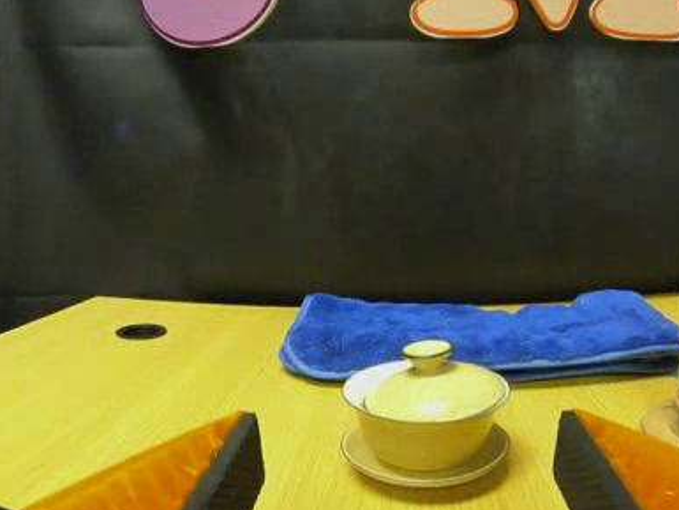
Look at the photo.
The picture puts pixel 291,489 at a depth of 0.279 m.
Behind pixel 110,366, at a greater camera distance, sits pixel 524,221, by 0.142 m.
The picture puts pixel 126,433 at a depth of 0.335 m.
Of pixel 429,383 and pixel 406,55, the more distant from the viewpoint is pixel 406,55.
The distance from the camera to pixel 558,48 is 0.535 m.
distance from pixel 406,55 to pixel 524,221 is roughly 0.245 m
